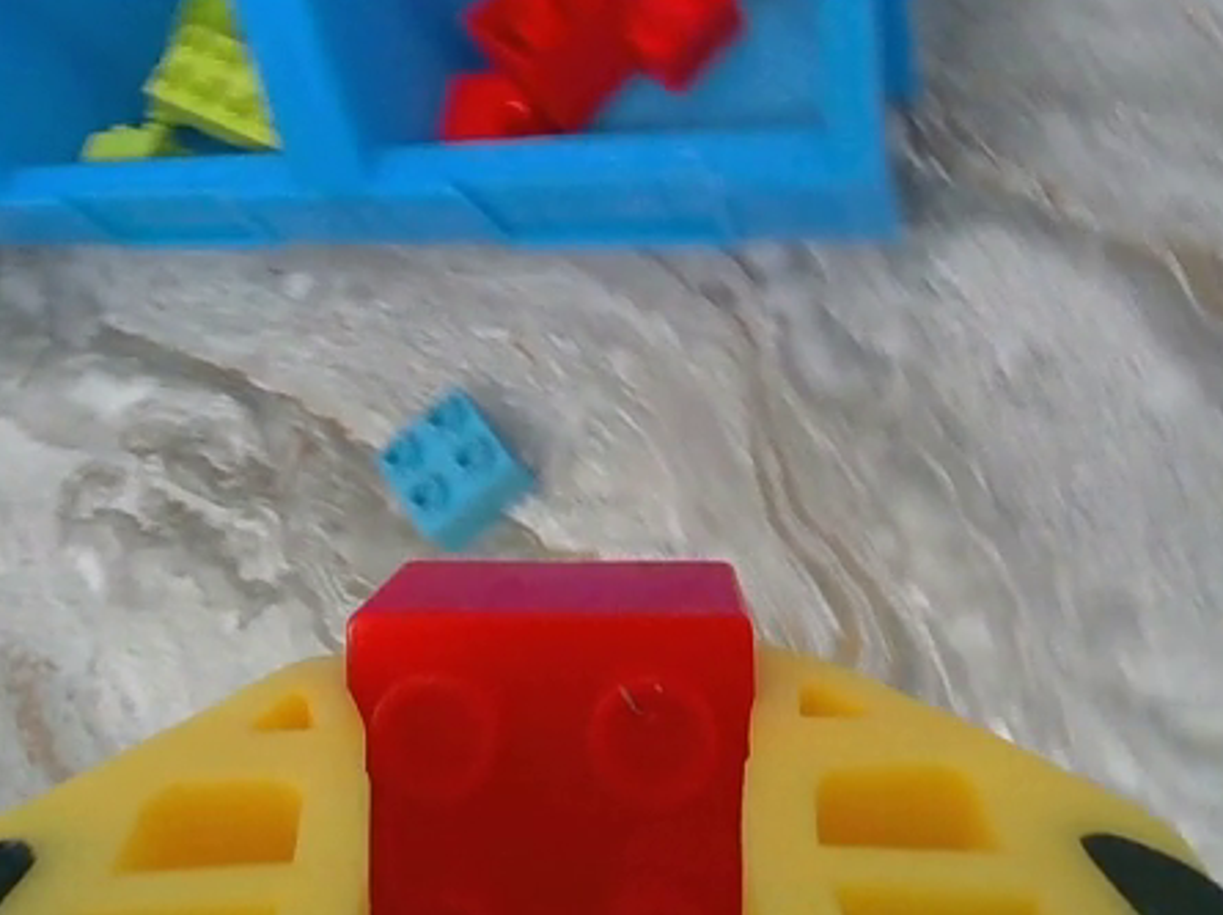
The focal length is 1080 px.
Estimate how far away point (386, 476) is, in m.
0.302
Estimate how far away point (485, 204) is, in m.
0.298
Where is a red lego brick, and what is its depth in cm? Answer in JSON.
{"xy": [553, 707], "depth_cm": 8.1}
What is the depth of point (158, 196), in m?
0.340
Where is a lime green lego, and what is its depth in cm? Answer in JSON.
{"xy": [207, 89], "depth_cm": 38.8}
